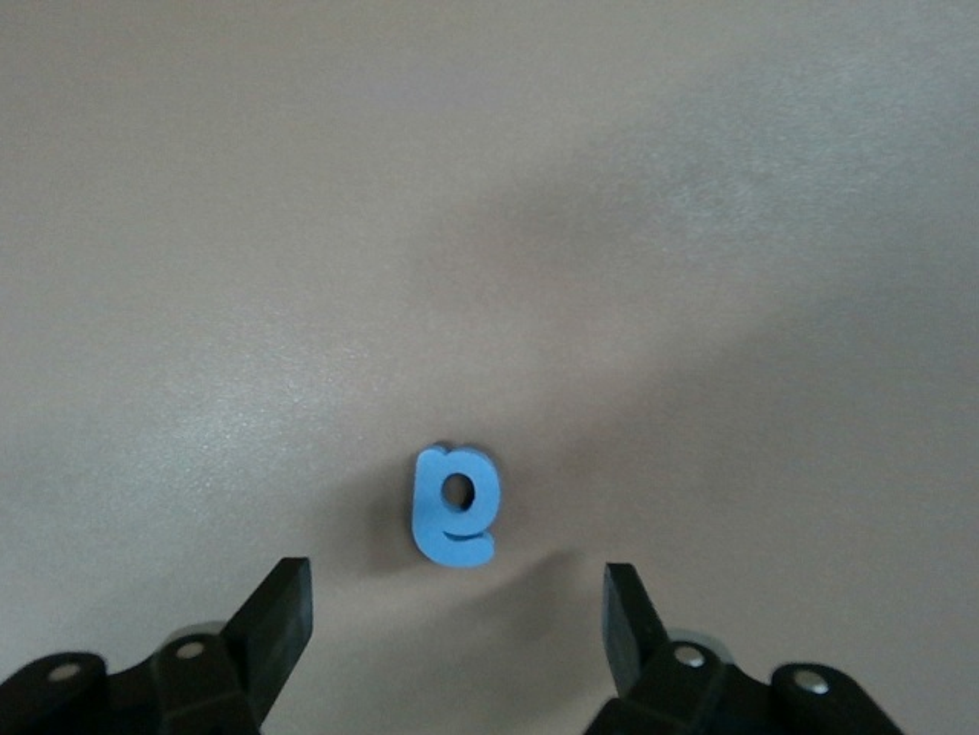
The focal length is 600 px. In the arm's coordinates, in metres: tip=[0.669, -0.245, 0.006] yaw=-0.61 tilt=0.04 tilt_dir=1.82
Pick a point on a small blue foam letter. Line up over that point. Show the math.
Small blue foam letter: pixel (450, 532)
Where the gripper would land: (460, 581)
Error right in the picture ≈ -0.001 m
Error up in the picture ≈ 0.017 m
Picture right, in the arm's axes = (cos(yaw), sin(yaw)) = (cos(-0.61), sin(-0.61)) = (0.820, -0.573)
Picture up, in the arm's axes = (-sin(yaw), cos(yaw)) = (0.573, 0.820)
Move = error right * picture right + error up * picture up = -0.001 * (0.820, -0.573) + 0.017 * (0.573, 0.820) = (0.009, 0.015) m
Goal = tip + move = (0.669, -0.245) + (0.009, 0.015) = (0.678, -0.230) m
Length of the move = sqrt(0.009^2 + 0.015^2) = 0.017 m
Already lined up (within 0.02 m)? 0.017 < 0.02, so yes
